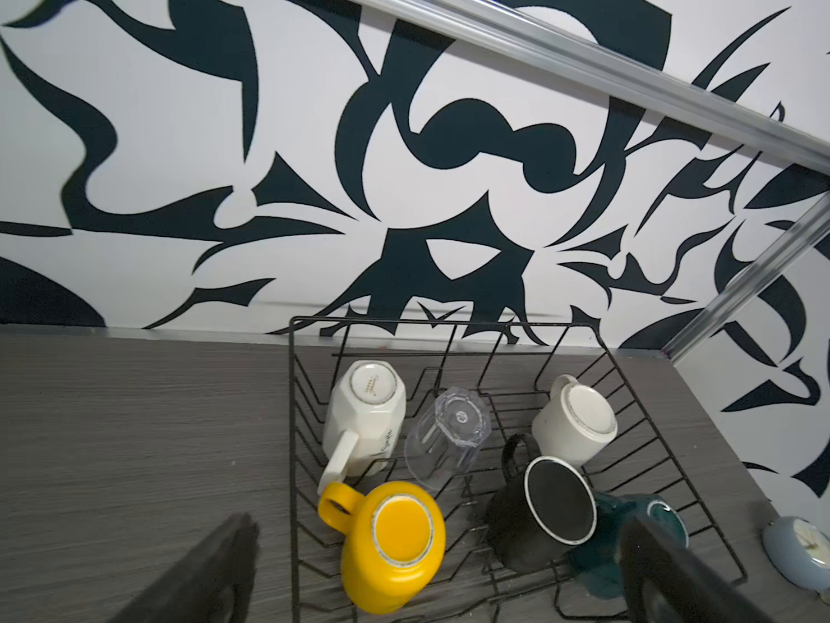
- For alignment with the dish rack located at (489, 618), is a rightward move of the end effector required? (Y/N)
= Y.
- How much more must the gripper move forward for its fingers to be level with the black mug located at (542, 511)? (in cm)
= 18.1
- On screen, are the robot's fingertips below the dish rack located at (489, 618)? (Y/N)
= N.
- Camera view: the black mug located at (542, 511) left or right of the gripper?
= right
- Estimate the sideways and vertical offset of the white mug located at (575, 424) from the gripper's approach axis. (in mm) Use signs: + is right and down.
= 180, 228
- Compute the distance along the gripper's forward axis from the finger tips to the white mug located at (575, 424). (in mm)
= 301
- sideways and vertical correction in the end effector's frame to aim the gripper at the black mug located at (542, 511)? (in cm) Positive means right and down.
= 10.5, 22.1
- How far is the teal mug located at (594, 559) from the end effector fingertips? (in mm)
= 402
